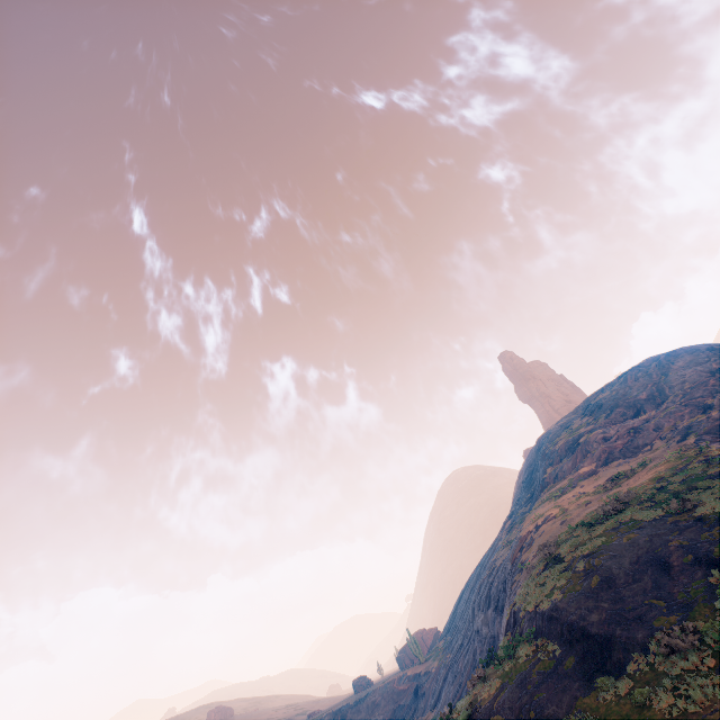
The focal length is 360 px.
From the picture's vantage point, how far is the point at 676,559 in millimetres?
13773

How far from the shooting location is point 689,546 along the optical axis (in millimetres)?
13984

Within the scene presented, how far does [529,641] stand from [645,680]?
478cm

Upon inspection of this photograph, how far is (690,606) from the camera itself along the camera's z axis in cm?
1181

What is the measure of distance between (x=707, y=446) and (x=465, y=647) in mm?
29595

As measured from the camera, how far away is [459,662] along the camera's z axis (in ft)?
117

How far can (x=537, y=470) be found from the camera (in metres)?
58.4

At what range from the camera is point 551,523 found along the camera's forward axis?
26781mm

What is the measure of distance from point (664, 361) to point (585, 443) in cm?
1894

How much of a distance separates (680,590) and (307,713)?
265 feet

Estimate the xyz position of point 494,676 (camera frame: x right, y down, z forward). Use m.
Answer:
(5.30, 12.48, 14.19)

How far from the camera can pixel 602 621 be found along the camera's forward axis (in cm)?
1293

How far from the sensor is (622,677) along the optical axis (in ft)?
36.2

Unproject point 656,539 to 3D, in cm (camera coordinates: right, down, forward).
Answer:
(1249, 756, 1516)

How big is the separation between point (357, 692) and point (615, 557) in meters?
64.9

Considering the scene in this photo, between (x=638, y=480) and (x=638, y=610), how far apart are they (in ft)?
51.3

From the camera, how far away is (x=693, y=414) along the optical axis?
34344 mm

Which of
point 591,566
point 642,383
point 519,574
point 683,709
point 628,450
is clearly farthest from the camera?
point 642,383

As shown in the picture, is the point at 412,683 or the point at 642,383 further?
the point at 642,383

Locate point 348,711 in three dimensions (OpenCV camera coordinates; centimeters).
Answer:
(-160, 4776, 4891)

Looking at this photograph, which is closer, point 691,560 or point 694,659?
point 694,659

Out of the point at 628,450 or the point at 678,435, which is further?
the point at 628,450

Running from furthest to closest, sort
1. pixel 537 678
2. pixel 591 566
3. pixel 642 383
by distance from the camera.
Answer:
pixel 642 383 → pixel 591 566 → pixel 537 678
